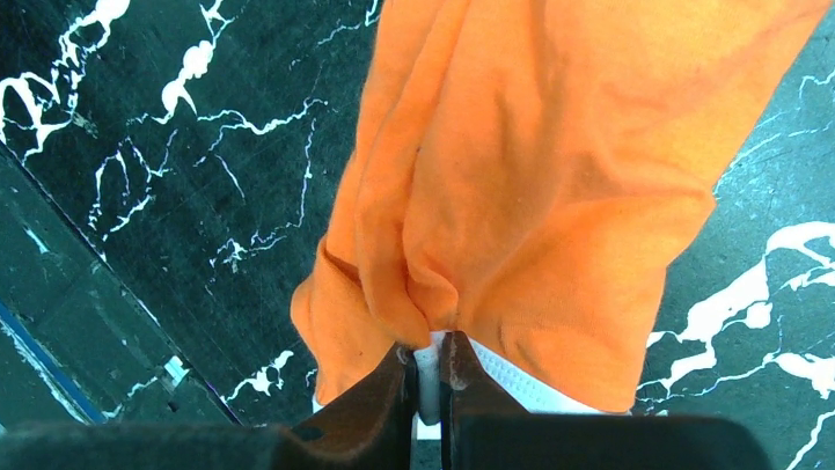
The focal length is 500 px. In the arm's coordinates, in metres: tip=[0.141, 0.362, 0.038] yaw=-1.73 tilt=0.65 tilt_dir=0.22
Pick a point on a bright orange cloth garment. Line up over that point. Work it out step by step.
Bright orange cloth garment: at (557, 116)
Going straight down, the gripper lands at: (452, 317)
Error right in the image ≈ 0.034 m
Error up in the image ≈ 0.063 m
Image right, in the arm's axes = (cos(yaw), sin(yaw)) = (cos(-1.73), sin(-1.73)) = (-0.159, -0.987)
Image up, in the arm's axes = (-sin(yaw), cos(yaw)) = (0.987, -0.159)
Move = error right × image right + error up × image up = 0.034 × (-0.159, -0.987) + 0.063 × (0.987, -0.159) = (0.057, -0.044) m
Goal = tip + move = (0.141, 0.362) + (0.057, -0.044) = (0.198, 0.318) m
Distance to move = √(0.057² + (-0.044)²) = 0.072 m
Already lined up (within 0.02 m)? 0.072 ≥ 0.02, so no
